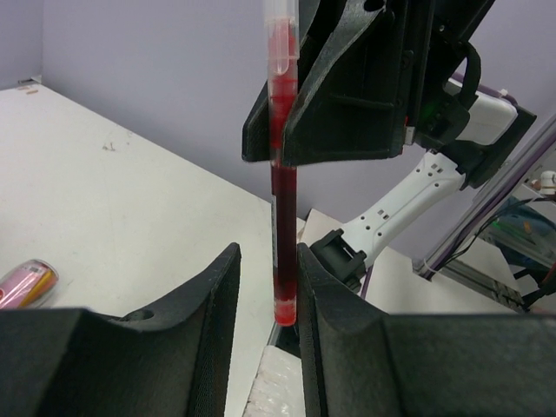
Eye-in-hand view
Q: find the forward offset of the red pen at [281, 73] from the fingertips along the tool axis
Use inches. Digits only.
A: 1.1
